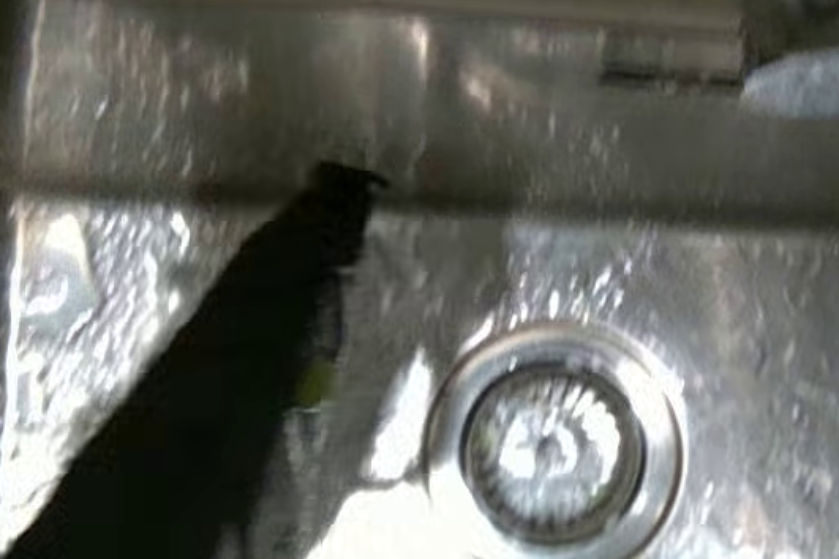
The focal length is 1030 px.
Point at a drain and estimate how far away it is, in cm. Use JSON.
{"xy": [555, 447], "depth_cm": 45.6}
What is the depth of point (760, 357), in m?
0.476
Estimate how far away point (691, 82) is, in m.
0.305
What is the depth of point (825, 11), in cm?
19.1
